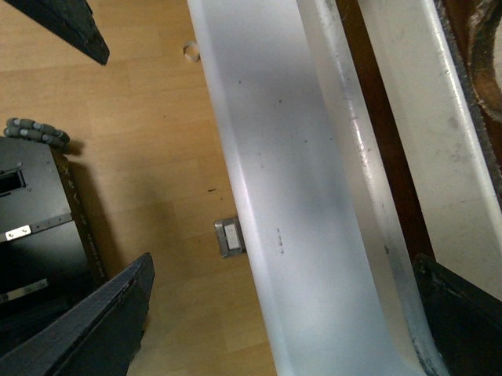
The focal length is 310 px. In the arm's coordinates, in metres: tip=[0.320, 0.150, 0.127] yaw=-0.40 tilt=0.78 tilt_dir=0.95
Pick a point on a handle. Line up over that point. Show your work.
Handle: pixel (352, 117)
Spot straight below the gripper: (219, 263)
Error right in the picture ≈ 0.021 m
Error up in the picture ≈ 0.045 m
Picture right, in the arm's axes = (cos(yaw), sin(yaw)) = (cos(-0.40), sin(-0.40)) = (0.921, -0.389)
Picture up, in the arm's axes = (-sin(yaw), cos(yaw)) = (0.389, 0.921)
Move = error right × picture right + error up × picture up = 0.021 × (0.921, -0.389) + 0.045 × (0.389, 0.921) = (0.037, 0.033) m
New position = tip + move = (0.320, 0.150) + (0.037, 0.033) = (0.357, 0.183) m
Distance to move = √(0.037² + 0.033²) = 0.050 m
Lined up before the move (within 0.02 m)? 0.050 ≥ 0.02, so no
